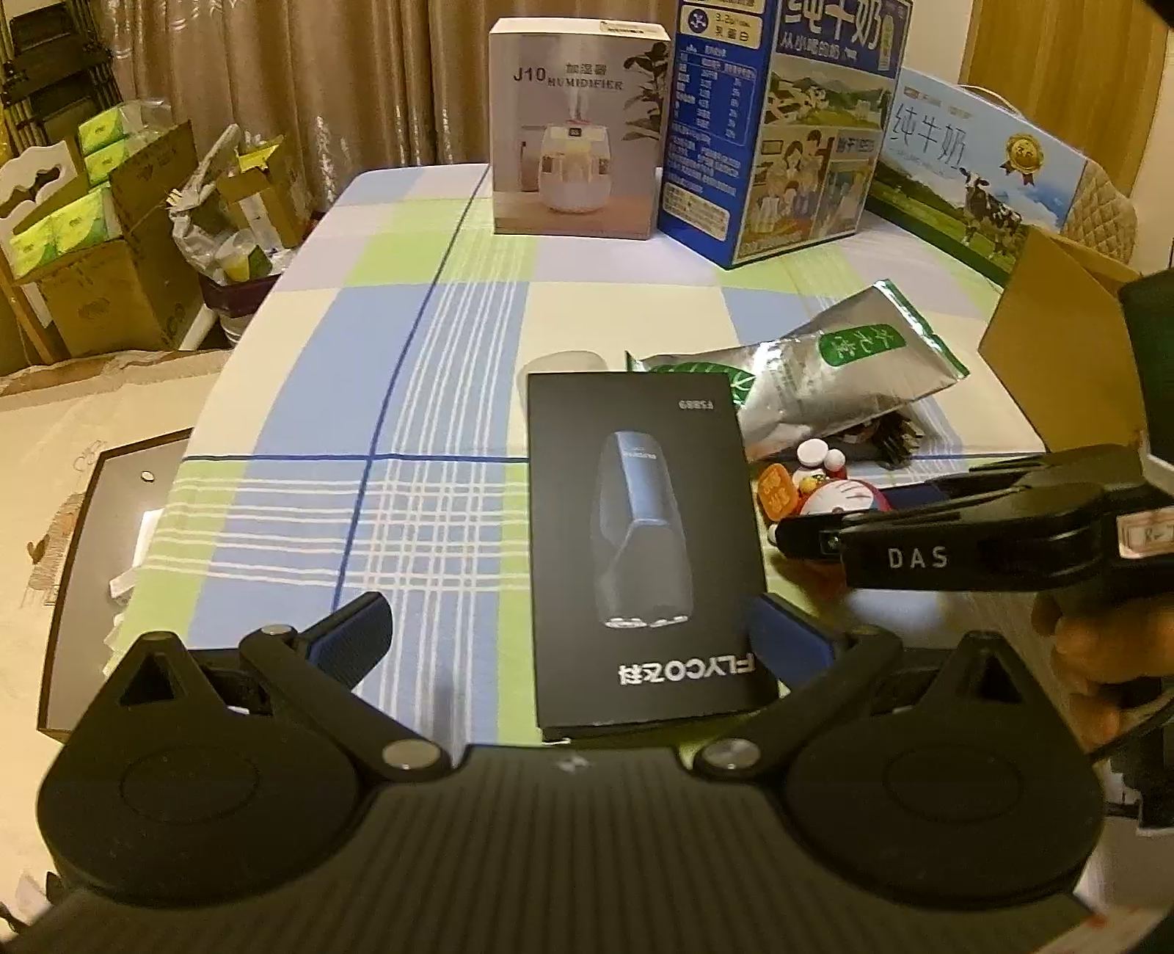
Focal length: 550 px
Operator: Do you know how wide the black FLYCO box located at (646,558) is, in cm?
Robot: ~7.6 centimetres
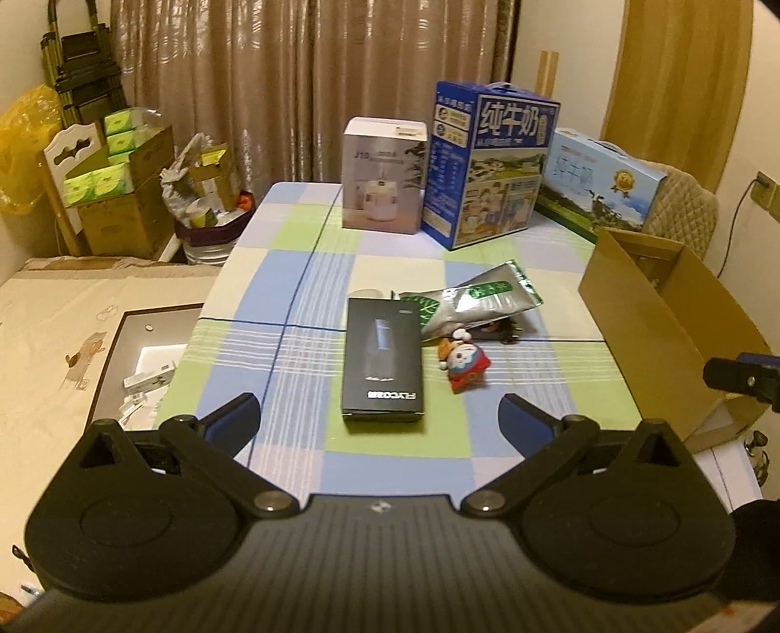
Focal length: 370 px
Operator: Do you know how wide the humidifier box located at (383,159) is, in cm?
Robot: ~13.3 centimetres
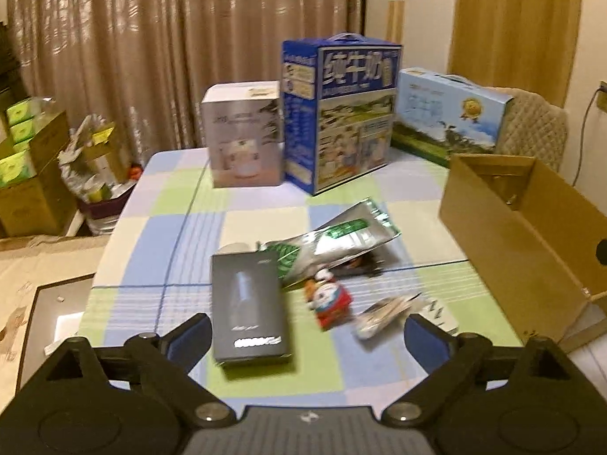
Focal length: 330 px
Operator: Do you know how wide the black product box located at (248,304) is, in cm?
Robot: ~7.5 centimetres
